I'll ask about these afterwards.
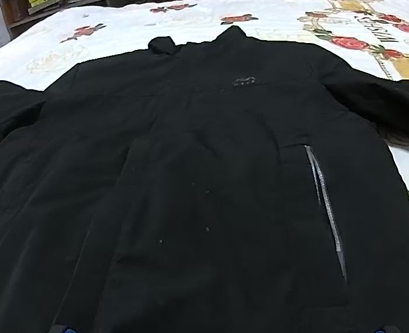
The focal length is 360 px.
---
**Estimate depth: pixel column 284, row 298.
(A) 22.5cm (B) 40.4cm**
(A)

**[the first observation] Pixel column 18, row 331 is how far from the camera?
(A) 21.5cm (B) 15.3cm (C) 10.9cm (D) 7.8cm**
(A)

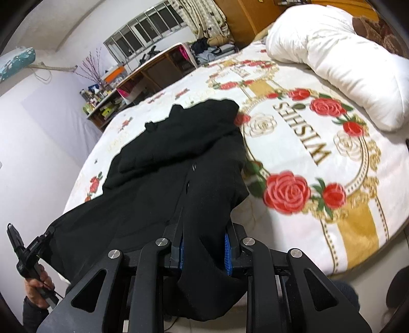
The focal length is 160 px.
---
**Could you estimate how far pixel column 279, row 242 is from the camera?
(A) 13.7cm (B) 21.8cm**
(B)

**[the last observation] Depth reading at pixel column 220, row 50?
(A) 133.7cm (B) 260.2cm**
(A)

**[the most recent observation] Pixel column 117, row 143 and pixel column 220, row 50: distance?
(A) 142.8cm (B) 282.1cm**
(A)

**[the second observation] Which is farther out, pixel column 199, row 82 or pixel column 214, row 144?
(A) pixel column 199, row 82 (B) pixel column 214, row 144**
(A)

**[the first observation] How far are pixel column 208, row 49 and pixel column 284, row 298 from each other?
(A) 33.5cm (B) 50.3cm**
(B)

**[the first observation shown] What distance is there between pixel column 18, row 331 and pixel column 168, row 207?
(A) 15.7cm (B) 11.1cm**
(A)

